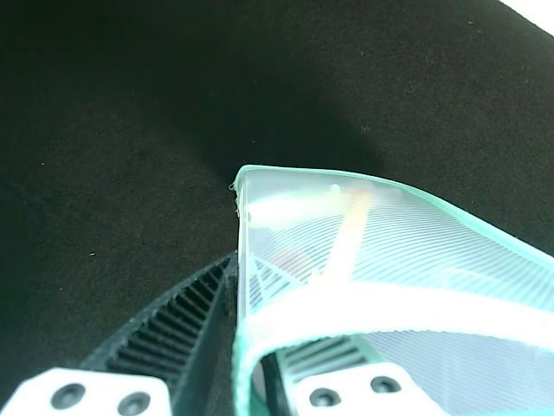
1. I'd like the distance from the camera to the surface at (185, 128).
19.1 centimetres
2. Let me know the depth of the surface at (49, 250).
20.0 centimetres
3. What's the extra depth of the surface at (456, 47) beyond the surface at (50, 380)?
11.8 centimetres
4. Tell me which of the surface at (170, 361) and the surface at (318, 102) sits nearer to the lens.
the surface at (170, 361)
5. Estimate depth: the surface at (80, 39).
17.9 centimetres
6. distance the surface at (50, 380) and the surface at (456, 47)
21.0 centimetres
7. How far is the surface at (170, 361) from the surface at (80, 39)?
15.5 centimetres
